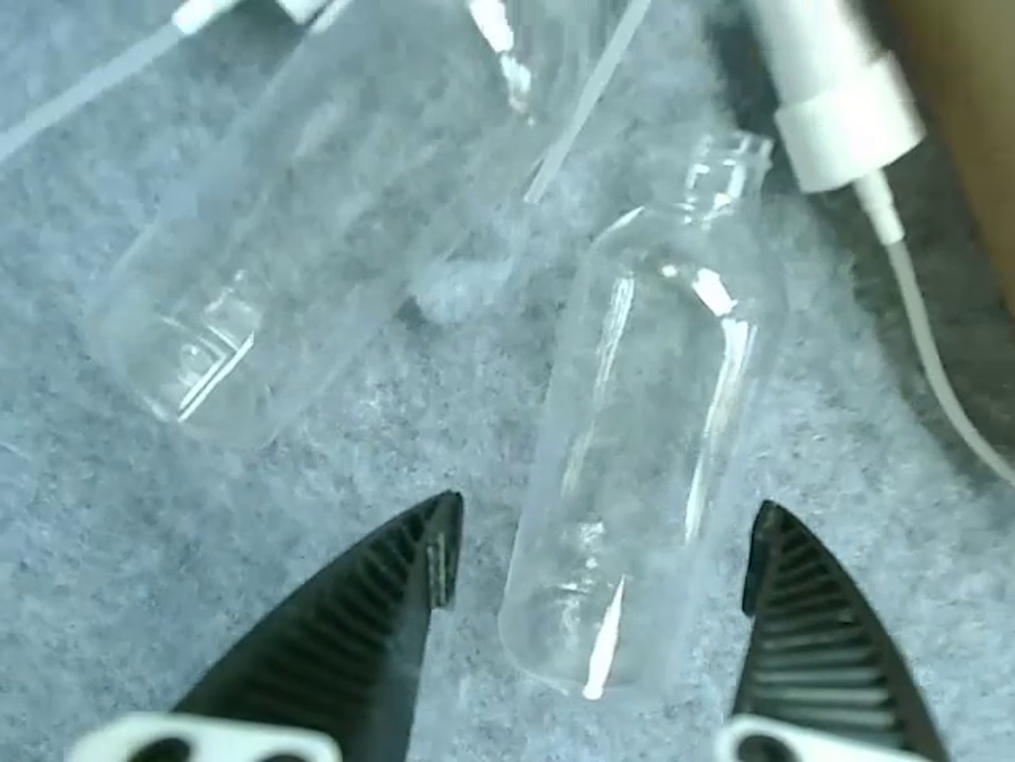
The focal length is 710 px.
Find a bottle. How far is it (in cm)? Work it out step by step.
Location: (671, 321)
Edge pixels: (570, 692), (722, 136)
Span in the image = √((722 - 570)² + (692 - 136)²) = 576 px
Actual span ≈ 14.3 cm
Depth = focal length × actual span / span in the image = 710 × 14.3 / 576 = 17.6 cm
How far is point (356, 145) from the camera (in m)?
0.147
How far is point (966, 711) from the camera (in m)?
0.200
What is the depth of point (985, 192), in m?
0.144
